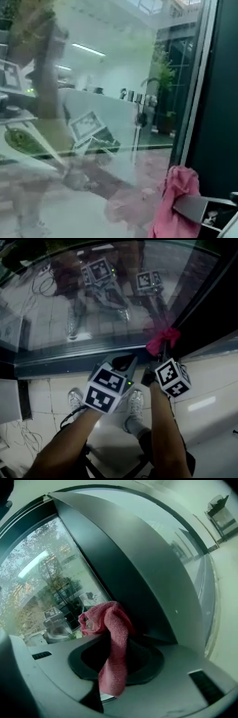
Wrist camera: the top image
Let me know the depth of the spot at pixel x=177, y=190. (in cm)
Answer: 18.8 cm
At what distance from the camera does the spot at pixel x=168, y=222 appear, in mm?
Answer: 169 mm
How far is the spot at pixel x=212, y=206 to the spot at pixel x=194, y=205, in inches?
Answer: 1.0 in
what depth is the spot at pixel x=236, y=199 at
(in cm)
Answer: 11.0 cm
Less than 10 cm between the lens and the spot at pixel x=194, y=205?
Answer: no
